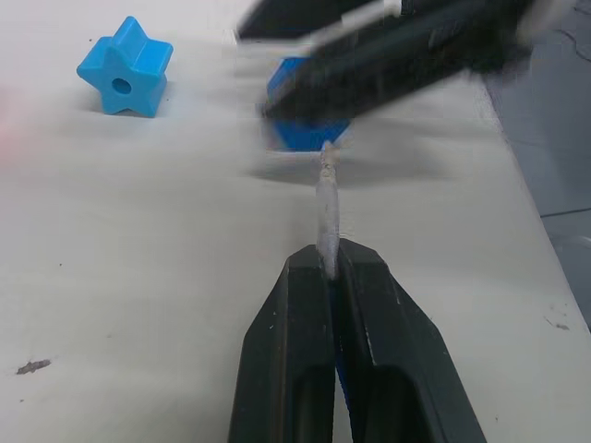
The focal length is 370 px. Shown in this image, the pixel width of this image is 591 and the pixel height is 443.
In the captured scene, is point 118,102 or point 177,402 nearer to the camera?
point 177,402

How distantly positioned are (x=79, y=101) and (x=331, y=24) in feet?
0.400

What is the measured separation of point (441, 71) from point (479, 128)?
89 mm

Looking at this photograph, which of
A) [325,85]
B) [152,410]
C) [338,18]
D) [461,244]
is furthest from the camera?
[338,18]

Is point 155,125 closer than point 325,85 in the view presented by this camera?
No

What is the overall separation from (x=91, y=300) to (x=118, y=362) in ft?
0.071

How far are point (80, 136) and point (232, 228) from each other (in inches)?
3.18

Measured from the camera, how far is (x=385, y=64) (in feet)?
0.358

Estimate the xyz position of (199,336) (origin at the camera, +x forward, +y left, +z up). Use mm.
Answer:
(102, 27, -33)

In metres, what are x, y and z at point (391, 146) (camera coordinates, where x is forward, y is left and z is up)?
(0.169, -0.045, 0.035)

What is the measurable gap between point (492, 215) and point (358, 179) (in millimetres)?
57

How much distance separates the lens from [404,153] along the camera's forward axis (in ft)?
0.547

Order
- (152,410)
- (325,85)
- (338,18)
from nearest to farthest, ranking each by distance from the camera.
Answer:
(152,410)
(325,85)
(338,18)

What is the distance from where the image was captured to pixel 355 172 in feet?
0.507

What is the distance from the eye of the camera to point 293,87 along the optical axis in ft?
0.379

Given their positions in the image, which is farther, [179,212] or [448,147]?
[448,147]

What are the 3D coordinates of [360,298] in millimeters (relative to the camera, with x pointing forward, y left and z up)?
(68, -12, -15)

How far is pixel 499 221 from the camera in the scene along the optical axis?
147mm

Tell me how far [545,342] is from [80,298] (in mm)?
143

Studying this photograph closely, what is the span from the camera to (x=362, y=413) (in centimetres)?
6.2

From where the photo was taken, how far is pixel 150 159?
0.478 ft

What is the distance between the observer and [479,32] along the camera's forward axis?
0.108 meters

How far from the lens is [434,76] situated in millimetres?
116
